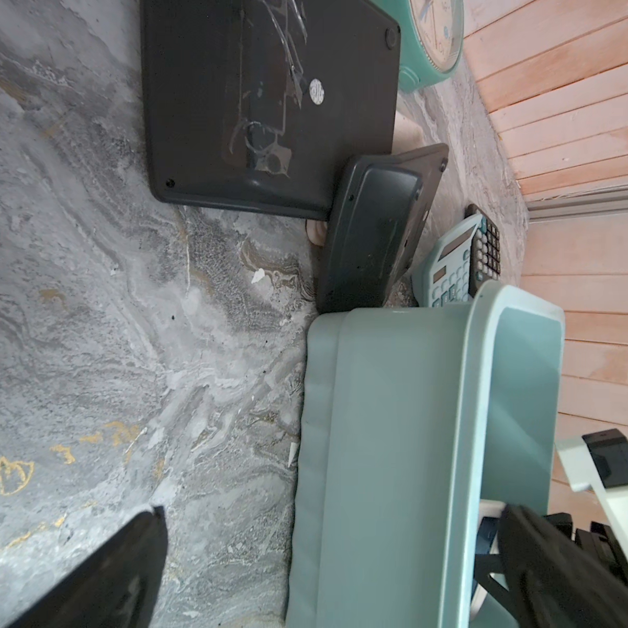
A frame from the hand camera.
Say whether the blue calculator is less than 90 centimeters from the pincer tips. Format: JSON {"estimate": true}
